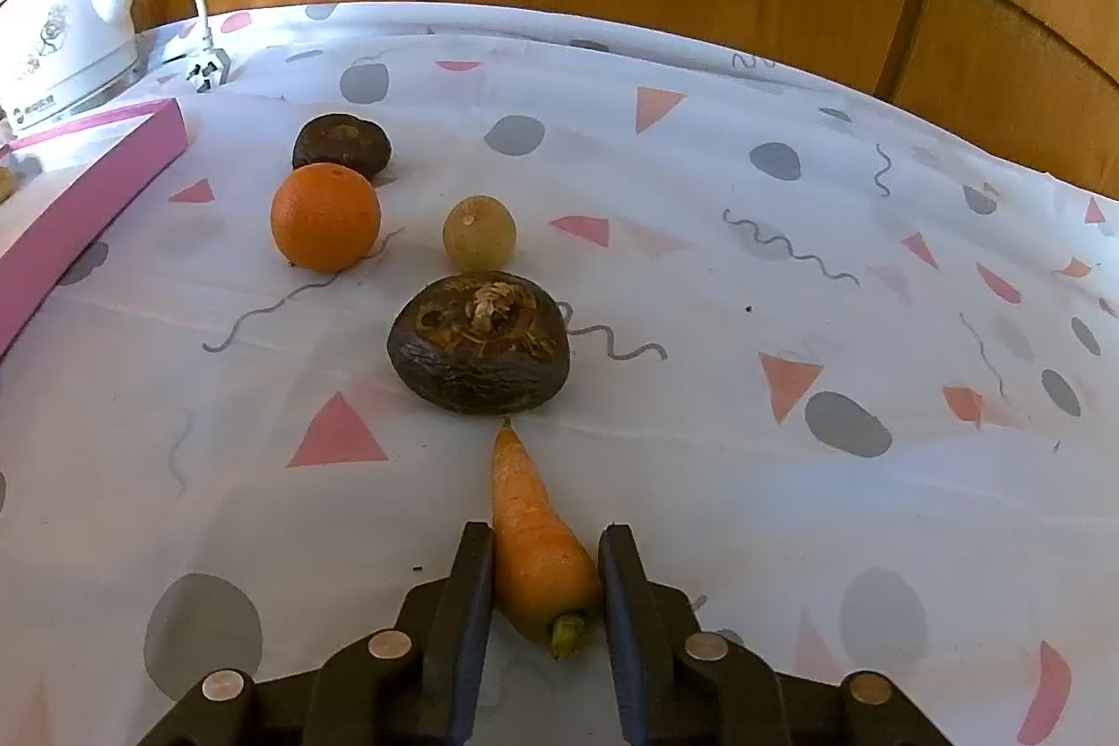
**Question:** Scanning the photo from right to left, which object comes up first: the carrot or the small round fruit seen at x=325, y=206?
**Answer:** the carrot

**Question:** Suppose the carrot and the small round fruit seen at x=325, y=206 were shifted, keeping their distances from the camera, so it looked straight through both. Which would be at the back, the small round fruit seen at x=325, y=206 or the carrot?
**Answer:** the small round fruit

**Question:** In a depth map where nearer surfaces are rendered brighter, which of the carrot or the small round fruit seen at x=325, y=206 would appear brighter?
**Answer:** the carrot

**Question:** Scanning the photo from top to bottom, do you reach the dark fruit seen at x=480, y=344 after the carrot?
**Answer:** no

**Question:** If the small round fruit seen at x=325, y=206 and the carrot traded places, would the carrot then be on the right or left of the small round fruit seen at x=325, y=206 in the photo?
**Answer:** left

